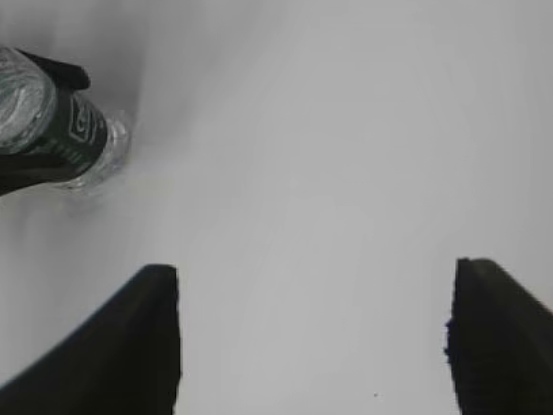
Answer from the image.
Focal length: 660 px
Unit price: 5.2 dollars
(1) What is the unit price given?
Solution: The unit price is 5.2 dollars.
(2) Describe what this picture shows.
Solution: A clear bottle with a dark label is partly in view at the upper left over a plain pale surface, with dark gripper fingers at the lower corners.
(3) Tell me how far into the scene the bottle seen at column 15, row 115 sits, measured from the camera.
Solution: roughly 14.1 inches
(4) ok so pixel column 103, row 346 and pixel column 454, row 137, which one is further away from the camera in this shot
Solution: pixel column 454, row 137
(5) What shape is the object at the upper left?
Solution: Roughly cylindrical
